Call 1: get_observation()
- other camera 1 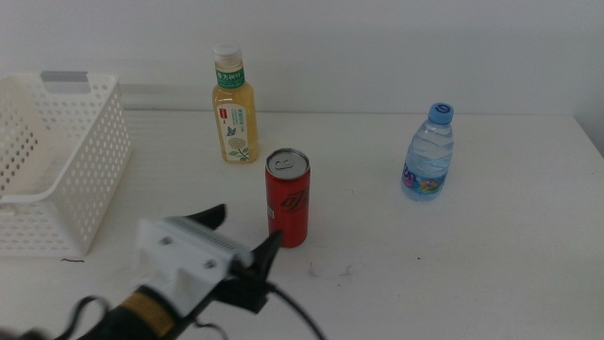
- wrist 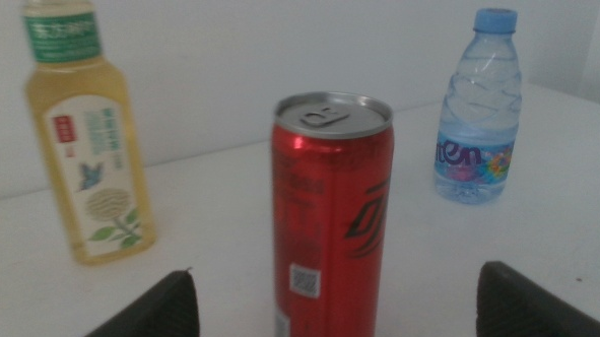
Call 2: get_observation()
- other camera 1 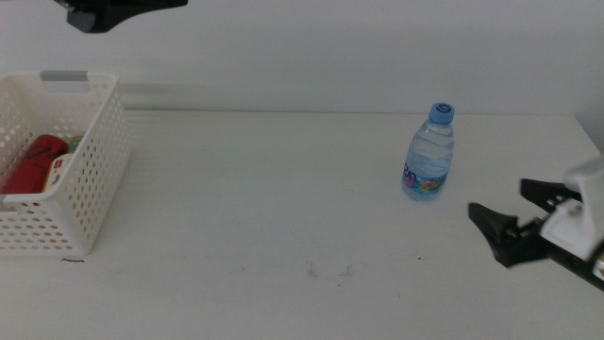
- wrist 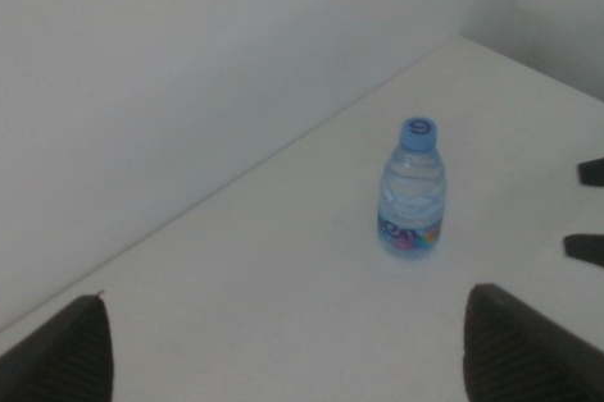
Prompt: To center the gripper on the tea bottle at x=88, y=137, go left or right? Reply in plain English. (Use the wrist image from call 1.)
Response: Should be left.

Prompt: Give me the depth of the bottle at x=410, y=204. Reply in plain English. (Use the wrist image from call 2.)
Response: About 54.9 cm.

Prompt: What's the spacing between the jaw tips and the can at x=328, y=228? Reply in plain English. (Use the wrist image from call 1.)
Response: 8.1 cm, roughly.

